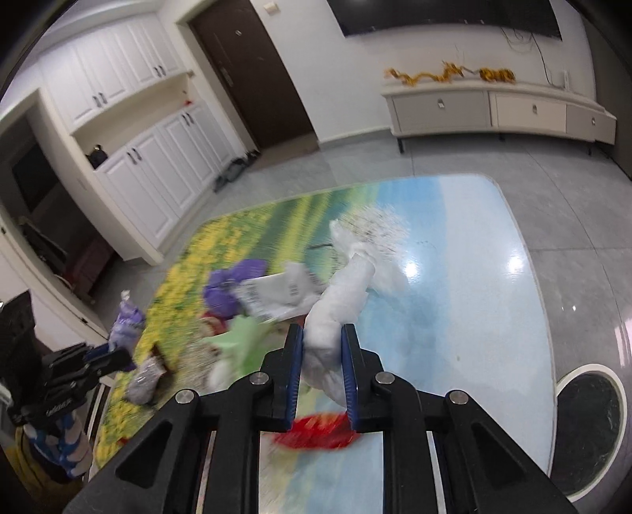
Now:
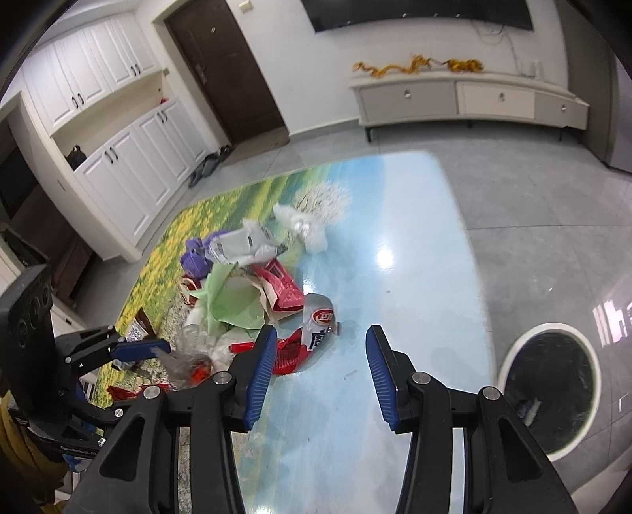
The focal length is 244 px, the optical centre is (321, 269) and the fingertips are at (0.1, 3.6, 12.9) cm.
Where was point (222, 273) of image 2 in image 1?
[257, 329]
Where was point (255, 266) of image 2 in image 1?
[300, 317]
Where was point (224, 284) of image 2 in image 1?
[259, 341]
